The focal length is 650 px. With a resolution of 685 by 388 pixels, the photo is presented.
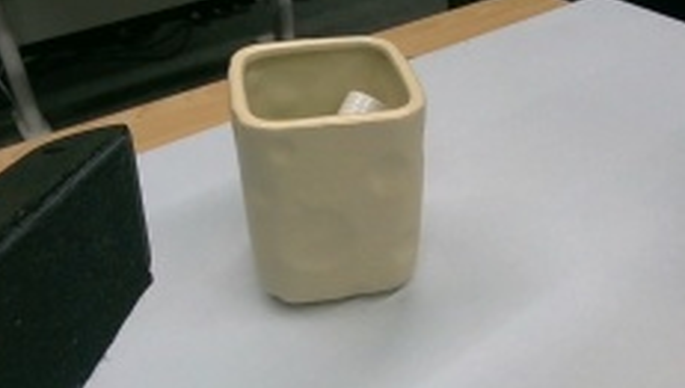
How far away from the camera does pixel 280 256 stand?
0.992ft

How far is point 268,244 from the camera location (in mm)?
300

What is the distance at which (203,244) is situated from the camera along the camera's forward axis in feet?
1.230

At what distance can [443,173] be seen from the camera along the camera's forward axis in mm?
417

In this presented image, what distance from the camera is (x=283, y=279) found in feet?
1.019

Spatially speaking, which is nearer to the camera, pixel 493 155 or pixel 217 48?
pixel 493 155

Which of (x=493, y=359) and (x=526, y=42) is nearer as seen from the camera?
(x=493, y=359)

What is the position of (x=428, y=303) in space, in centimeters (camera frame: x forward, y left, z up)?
(32.6, -4.4, -5.6)

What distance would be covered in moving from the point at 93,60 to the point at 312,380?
2.105 m

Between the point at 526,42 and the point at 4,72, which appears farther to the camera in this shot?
the point at 4,72

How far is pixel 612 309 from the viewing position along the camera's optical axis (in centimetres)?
31.3

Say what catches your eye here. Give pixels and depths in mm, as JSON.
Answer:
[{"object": "cup", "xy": [327, 170], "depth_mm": 274}]

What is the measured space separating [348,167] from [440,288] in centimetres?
9.7

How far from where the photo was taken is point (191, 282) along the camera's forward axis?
35.0cm

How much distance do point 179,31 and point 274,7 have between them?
1.727 feet

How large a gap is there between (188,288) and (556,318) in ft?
0.620

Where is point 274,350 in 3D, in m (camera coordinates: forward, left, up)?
(0.308, 0.031, -0.074)

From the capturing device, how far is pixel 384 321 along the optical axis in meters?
0.319
